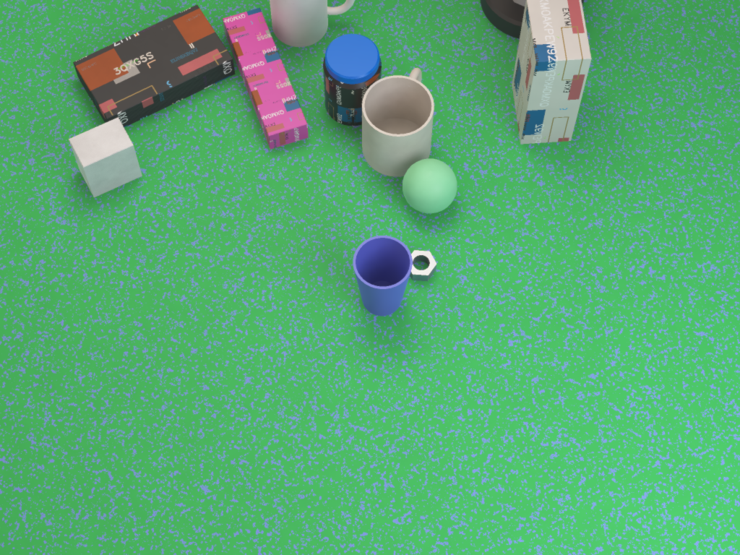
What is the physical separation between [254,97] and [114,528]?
0.562m

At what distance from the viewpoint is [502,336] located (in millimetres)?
1666

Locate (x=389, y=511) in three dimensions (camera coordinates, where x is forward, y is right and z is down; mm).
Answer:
(1573, 22, 261)

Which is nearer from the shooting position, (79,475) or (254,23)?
(79,475)

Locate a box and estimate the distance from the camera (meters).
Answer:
(265, 78), 1.783 meters

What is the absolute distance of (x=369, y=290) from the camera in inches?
63.10

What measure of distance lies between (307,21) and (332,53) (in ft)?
0.359

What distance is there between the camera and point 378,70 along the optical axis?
1.719 metres

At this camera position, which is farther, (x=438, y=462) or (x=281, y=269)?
(x=281, y=269)

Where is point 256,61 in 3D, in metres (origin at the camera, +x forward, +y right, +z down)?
(1.794, -0.144, -0.275)

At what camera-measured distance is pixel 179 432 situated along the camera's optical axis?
1613 millimetres

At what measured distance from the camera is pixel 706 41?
1.850 m

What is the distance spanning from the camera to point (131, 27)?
73.11 inches

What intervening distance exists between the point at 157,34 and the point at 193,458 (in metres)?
0.562

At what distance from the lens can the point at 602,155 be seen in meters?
1.775

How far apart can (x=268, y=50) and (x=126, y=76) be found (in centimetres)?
18.2

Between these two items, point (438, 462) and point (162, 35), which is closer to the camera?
point (438, 462)

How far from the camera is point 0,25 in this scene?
1.857 metres
